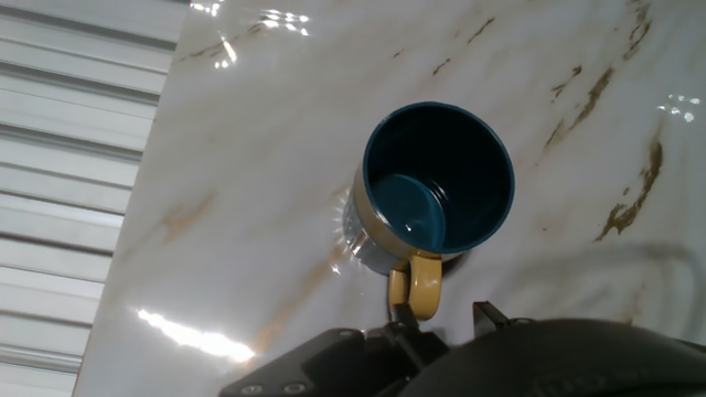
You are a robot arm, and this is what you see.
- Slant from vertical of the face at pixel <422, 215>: 88 deg
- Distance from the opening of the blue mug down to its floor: 103 millimetres
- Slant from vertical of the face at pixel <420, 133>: 2 deg
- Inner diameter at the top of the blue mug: 78 millimetres
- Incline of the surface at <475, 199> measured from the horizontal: 86 deg
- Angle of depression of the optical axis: 71 deg
